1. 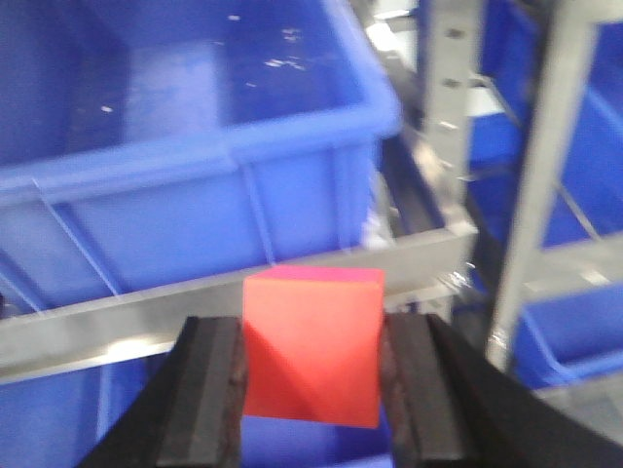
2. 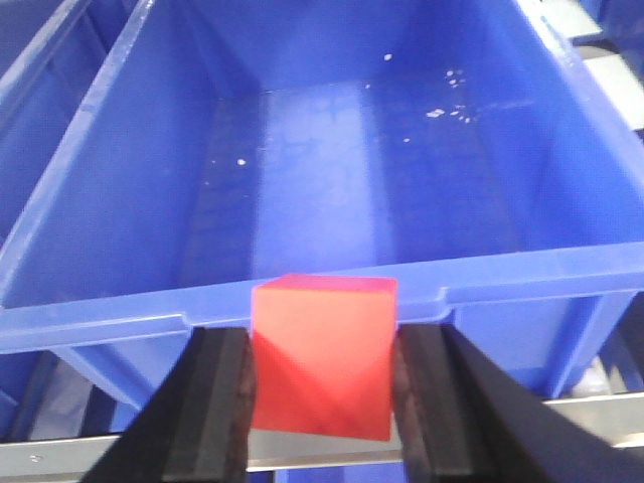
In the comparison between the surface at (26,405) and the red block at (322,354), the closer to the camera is the red block at (322,354).
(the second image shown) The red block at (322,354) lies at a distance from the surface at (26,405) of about 15 inches.
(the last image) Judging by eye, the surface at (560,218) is 13 inches from the camera.
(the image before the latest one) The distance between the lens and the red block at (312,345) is 5 inches.
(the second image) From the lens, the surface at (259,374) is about 4 inches away.
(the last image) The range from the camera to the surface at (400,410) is 4 inches.
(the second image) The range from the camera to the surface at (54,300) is 12 inches.
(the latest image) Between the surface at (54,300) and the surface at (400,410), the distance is 11 inches.
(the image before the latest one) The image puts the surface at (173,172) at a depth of 13 inches.
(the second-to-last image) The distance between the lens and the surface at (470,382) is 3 inches.
